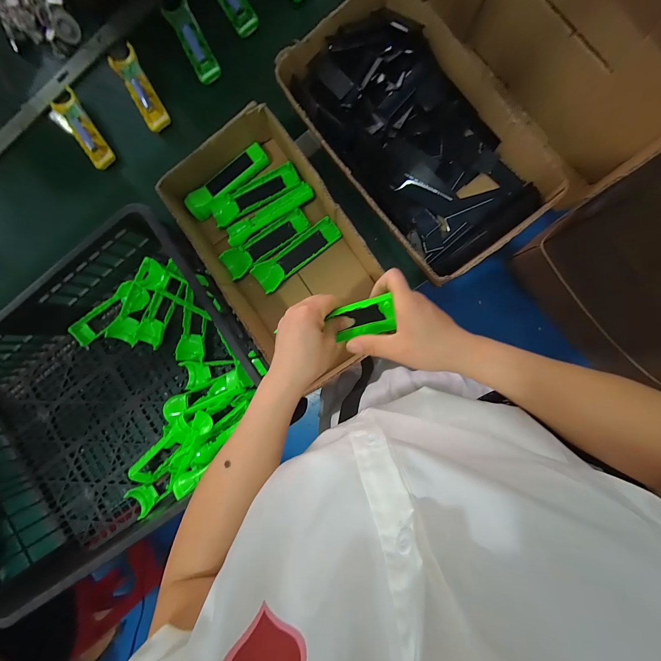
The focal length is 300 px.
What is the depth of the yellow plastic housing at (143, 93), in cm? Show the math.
Edges: (115, 50), (164, 129)
Actual size ≈ 18.3 cm
Apparent size = sqrt((164 - 115)^2 + (129 - 50)^2) = 93 px
Distance from the camera = focal length * actual size / apparent size = 300 * 18.3 / 93 = 59.0 cm
